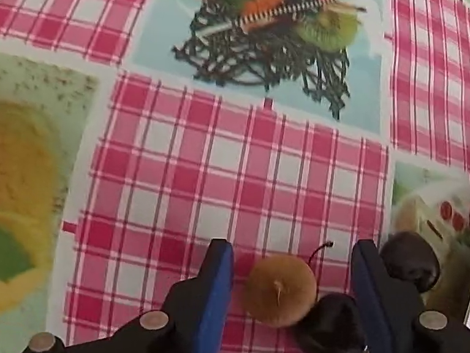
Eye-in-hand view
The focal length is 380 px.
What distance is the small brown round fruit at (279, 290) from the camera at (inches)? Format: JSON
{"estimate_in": 4.6}

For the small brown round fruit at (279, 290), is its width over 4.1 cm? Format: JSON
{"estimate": false}

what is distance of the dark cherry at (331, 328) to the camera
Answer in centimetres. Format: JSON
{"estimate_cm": 12.2}

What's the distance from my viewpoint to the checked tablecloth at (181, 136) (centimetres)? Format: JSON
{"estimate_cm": 13.7}

